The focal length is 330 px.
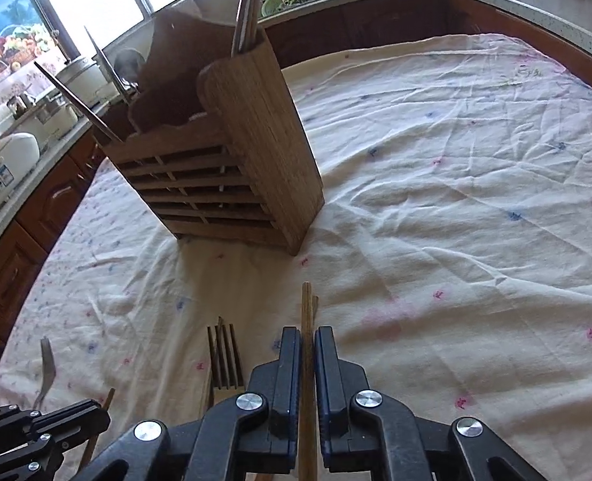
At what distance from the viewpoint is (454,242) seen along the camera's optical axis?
18.9cm

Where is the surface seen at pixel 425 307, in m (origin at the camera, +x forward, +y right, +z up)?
(0.168, 0.071, -0.037)

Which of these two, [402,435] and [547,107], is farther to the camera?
[547,107]

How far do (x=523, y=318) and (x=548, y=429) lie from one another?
62 millimetres

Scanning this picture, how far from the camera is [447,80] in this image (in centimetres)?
32.6

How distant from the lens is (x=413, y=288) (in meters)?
0.179

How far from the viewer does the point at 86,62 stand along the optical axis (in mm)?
1338

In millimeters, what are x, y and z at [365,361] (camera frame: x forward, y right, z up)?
(162, 36, -63)

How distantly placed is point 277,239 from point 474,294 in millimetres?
134

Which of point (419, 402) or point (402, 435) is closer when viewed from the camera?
point (402, 435)

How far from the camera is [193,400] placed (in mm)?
181

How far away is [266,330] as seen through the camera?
19.9cm

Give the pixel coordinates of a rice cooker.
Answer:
(2, 173)

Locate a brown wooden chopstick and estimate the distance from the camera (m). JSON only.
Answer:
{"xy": [307, 419], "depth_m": 0.107}

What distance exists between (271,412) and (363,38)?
1210mm

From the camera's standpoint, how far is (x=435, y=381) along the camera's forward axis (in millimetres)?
140

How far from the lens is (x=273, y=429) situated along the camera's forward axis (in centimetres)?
6.8

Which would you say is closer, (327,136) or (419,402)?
(419,402)

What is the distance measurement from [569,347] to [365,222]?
0.157 m
